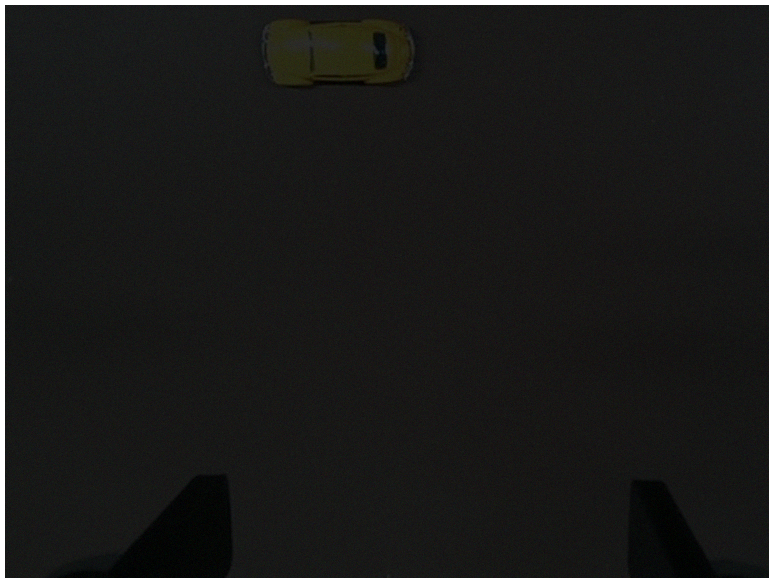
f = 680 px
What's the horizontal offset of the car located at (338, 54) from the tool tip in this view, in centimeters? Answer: Should be 8.8 centimetres left.
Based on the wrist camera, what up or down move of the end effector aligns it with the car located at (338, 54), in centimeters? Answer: Approximately 16.0 centimetres up.
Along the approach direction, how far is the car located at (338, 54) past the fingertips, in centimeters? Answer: Approx. 34.3 centimetres.
